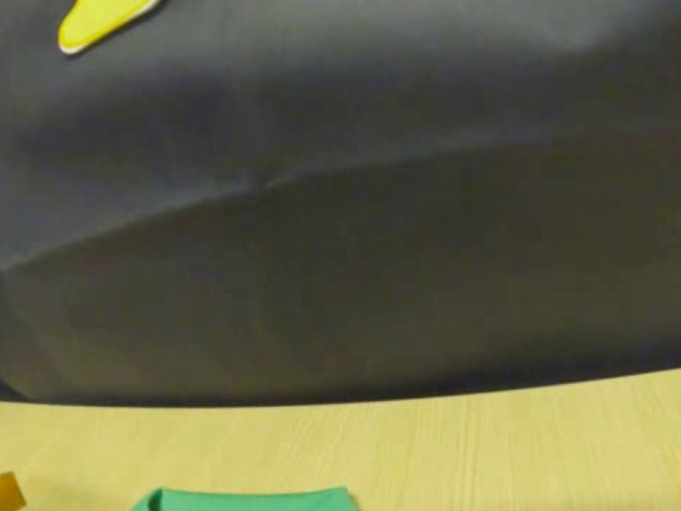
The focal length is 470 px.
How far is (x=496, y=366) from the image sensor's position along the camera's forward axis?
0.289m

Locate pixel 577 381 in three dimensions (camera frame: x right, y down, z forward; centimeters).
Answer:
(16.6, 9.9, 28.1)

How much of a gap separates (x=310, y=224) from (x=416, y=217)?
6.1cm

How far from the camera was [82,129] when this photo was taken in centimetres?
28.5

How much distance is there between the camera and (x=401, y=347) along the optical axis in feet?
0.974

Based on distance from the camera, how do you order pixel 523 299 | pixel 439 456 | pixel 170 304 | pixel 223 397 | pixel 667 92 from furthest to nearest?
1. pixel 223 397
2. pixel 170 304
3. pixel 523 299
4. pixel 439 456
5. pixel 667 92

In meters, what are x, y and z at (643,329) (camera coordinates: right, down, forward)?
(0.197, 0.049, 0.250)

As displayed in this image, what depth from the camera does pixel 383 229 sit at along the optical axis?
25.8cm

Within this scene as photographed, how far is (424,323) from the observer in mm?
284

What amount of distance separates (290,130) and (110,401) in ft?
1.170

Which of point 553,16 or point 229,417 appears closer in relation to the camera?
point 553,16

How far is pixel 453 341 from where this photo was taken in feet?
0.938

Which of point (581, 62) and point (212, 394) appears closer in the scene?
point (581, 62)

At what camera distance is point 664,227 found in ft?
0.713

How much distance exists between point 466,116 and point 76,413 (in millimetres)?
474

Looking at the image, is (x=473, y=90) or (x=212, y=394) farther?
(x=212, y=394)

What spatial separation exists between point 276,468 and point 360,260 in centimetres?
16.0

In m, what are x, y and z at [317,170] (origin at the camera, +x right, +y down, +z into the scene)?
(-0.014, -0.053, 0.251)

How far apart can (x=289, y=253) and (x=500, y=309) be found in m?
0.135

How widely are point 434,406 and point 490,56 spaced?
0.244 metres

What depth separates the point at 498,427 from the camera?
246mm

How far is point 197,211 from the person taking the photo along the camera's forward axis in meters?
0.280

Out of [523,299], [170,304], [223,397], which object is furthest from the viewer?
[223,397]
